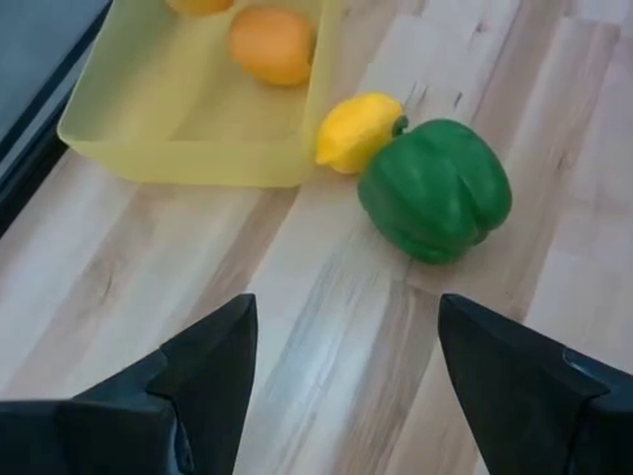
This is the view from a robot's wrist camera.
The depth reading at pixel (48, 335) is 32 cm.
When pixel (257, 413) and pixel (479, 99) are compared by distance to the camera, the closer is pixel (257, 413).
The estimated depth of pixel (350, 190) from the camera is 32 cm.
